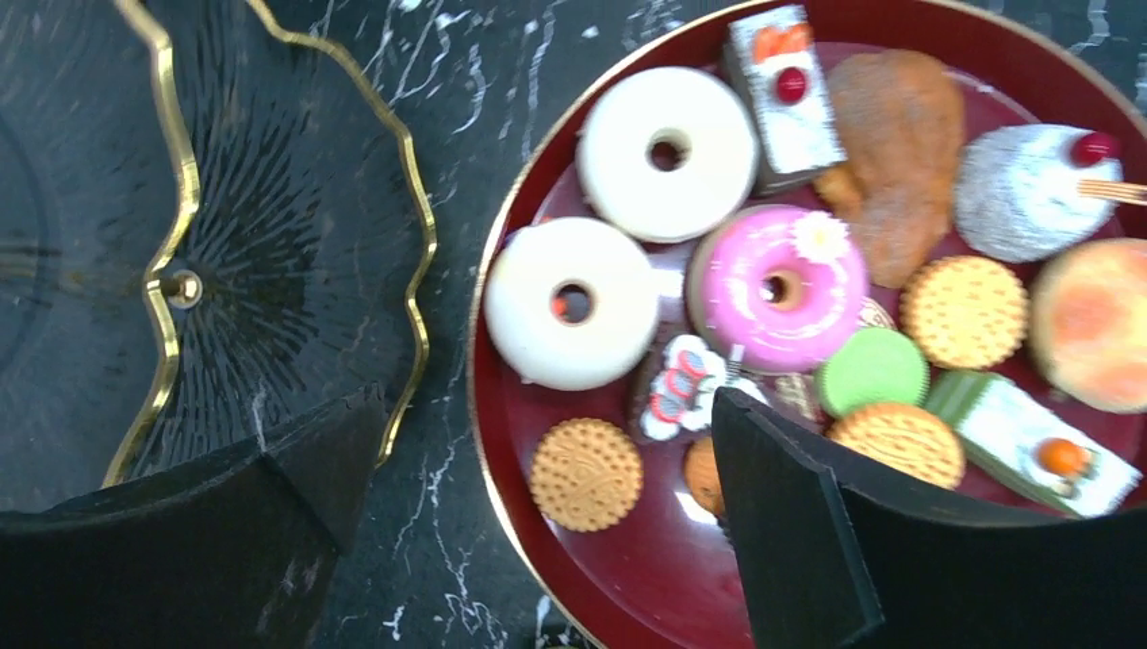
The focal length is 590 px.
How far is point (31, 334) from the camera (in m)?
0.271
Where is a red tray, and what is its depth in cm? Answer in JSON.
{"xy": [643, 582], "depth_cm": 26.1}
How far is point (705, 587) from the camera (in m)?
0.260
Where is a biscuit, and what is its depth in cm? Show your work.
Position in the image: (587, 473)
Edge pixels: (530, 474), (643, 474)
Size in the image = 643 - 530 = 113 px
True size ≈ 4.8 cm
Depth = focal length × true size / size in the image = 590 × 4.8 / 113 = 25.1 cm
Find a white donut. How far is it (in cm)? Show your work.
Position in the image: (671, 104)
Edge pixels: (595, 208), (739, 100)
Size in the image = √((739 - 595)² + (208 - 100)²) = 180 px
True size ≈ 6.9 cm
Depth = focal length × true size / size in the image = 590 × 6.9 / 180 = 22.6 cm
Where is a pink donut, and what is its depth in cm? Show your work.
Position in the image: (778, 283)
Edge pixels: (689, 289), (867, 289)
Size in the image = 867 - 689 = 178 px
True size ≈ 6.8 cm
Depth = focal length × true size / size in the image = 590 × 6.8 / 178 = 22.5 cm
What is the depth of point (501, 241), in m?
0.239
